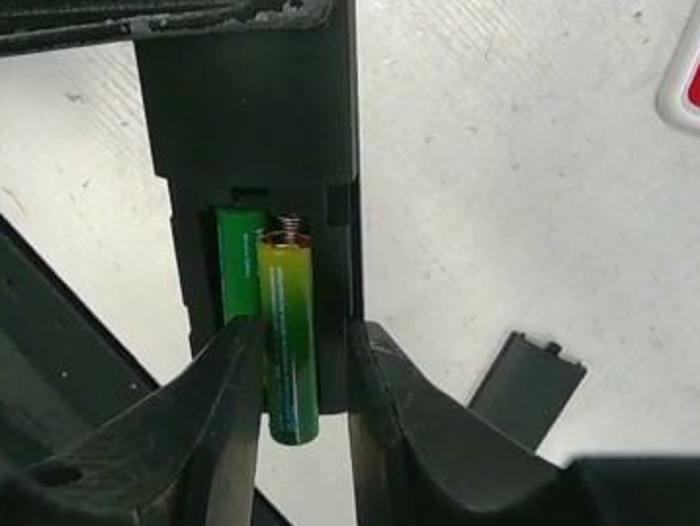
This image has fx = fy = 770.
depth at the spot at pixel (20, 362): 372mm.
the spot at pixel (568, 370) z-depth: 357mm.
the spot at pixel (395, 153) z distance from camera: 340mm.
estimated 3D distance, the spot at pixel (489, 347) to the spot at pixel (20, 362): 226mm.
